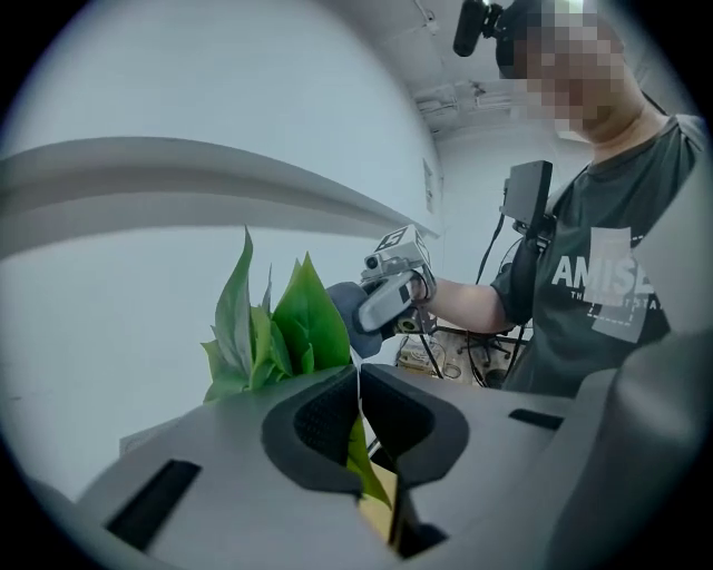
What depth does the camera see the surface at column 474, row 346 at? Answer in feet. Just the number.
6.3

Find the depth of the surface at column 373, row 286. Answer in feet. Just the number.
0.8

What depth does the camera see the surface at column 428, row 400 at? Answer in feet. Just the number.
0.2

Please report the distance between the lens and the surface at column 480, row 158. Answer in feet. Just the number.
5.7

Tell me the distance from the viewpoint to the surface at column 280, row 167. Answer in feet. Just the number.
1.3

What depth does the camera see the surface at column 417, row 359 at? Answer in feet. Just the number.
4.8

